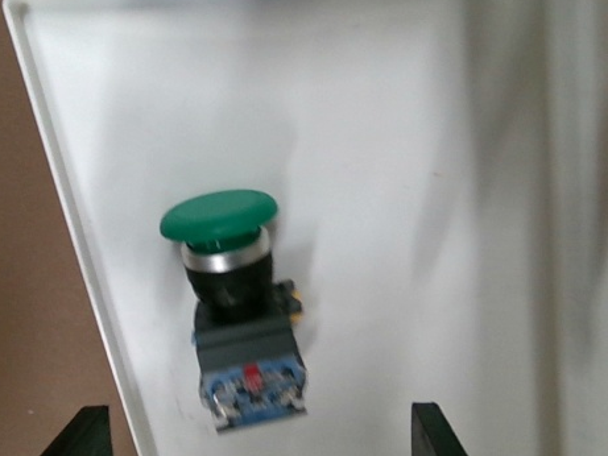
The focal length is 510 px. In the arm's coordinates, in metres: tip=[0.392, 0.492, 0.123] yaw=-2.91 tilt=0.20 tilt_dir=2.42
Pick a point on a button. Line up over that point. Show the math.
Button: at (232, 291)
Where the gripper would land: (257, 376)
Error right in the picture ≈ -0.007 m
Error up in the picture ≈ 0.027 m
Picture right, in the arm's axes = (cos(yaw), sin(yaw)) = (cos(-2.91), sin(-2.91)) = (-0.973, -0.230)
Picture up, in the arm's axes = (-sin(yaw), cos(yaw)) = (0.230, -0.973)
Move = error right * picture right + error up * picture up = -0.007 * (-0.973, -0.230) + 0.027 * (0.230, -0.973) = (0.013, -0.025) m
Target = tip + move = (0.392, 0.492) + (0.013, -0.025) = (0.405, 0.467) m
Distance to move = sqrt(0.013^2 + (-0.025)^2) = 0.028 m
Lined up already (within 0.02 m)? 0.028 >= 0.02, so no
